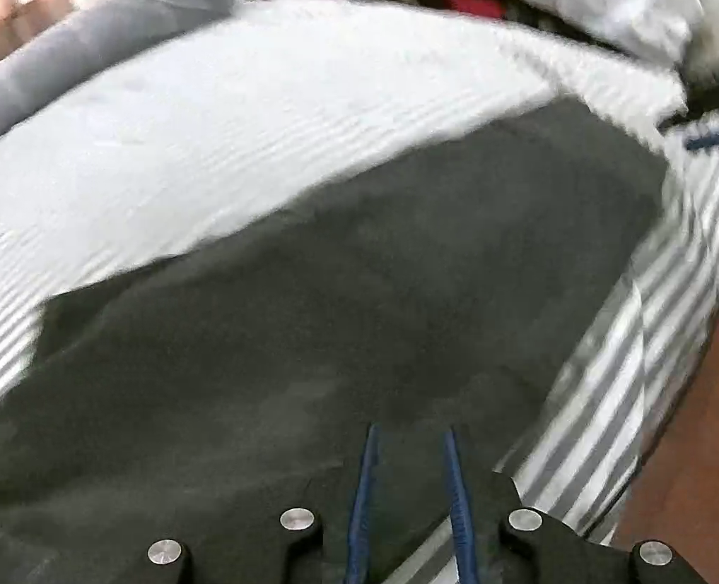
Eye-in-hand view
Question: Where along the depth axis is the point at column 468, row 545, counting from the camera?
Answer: 6.8 centimetres or so.

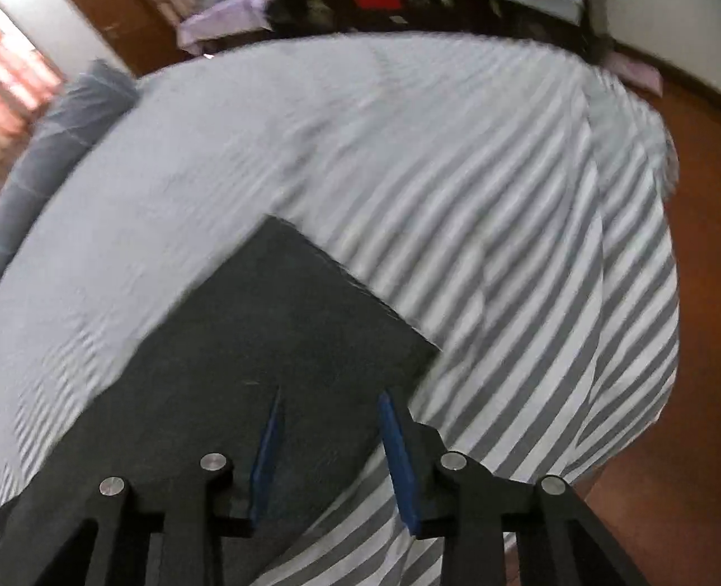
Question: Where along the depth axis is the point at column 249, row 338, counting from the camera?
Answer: 17.8 centimetres or so.

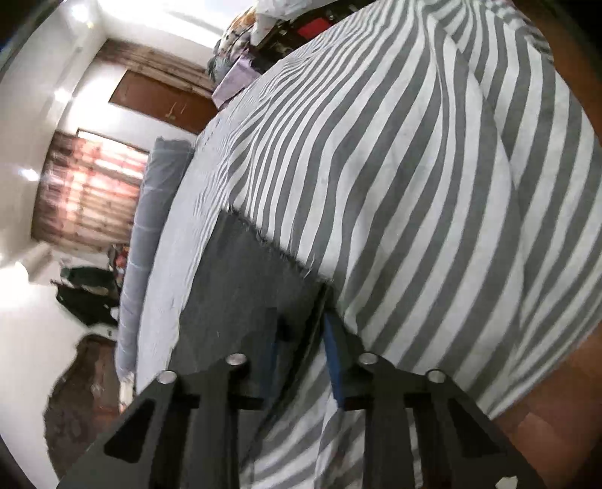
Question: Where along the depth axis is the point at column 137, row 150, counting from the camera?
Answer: 247.3 centimetres or so.

